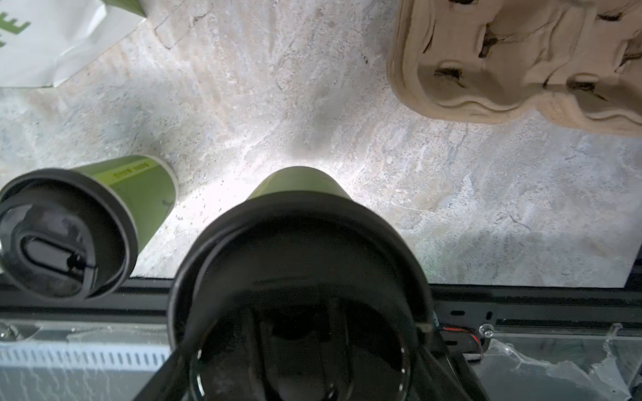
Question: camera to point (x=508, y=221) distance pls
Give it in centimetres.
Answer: Roughly 30.8cm.

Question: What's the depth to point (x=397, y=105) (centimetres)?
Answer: It's about 26.3cm away.

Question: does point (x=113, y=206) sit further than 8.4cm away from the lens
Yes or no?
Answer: yes

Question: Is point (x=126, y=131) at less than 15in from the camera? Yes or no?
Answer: yes

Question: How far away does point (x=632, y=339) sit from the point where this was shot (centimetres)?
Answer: Looks like 36.3cm.

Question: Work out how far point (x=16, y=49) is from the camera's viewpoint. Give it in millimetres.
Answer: Close to 157mm.

